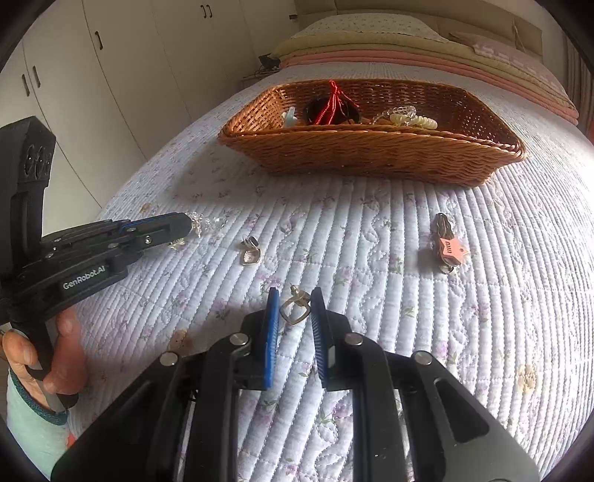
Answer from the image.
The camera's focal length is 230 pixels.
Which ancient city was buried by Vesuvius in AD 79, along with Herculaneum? Pompeii
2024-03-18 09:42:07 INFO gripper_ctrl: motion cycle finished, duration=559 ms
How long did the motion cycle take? The motion cycle took 559 ms.
From the camera's point of view, is the red tassel at column 330, row 104 more than 16 in away? True or false? false
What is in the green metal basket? The basket is brown and woven, not green metal, and it holds small items including something with red cords.
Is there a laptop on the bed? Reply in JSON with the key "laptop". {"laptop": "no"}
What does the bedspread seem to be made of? Quilted fabric
